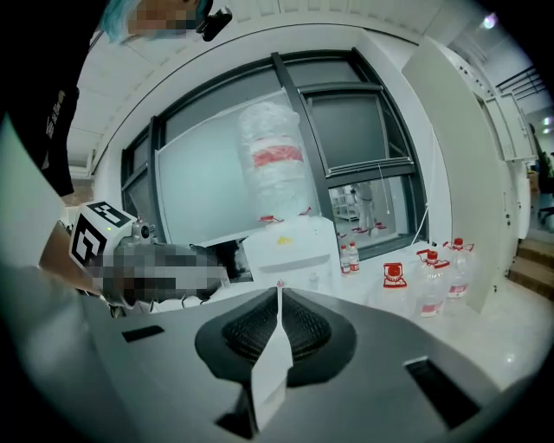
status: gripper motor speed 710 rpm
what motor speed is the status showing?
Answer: it's showing 710 rpm.
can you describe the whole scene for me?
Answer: it's a bright white room seen through a wide fisheye lens, with a dark gripper at the bottom and a large water jug on a white base near the middle. behind it is a window with dark frames, and some clear bottles with red caps stand on the right. on the left there's a person's arm and a device with black and white square markers.
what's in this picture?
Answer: a fisheye view over a gripper shows a big clear water jug on a white stand in front of a dark-framed window, with smaller red-capped bottles to the right.
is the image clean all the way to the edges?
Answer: no, the corners are black and the wide-angle lens bends the edges, and a couple of patches are pixelated.
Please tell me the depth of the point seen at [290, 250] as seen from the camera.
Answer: 0.434 m
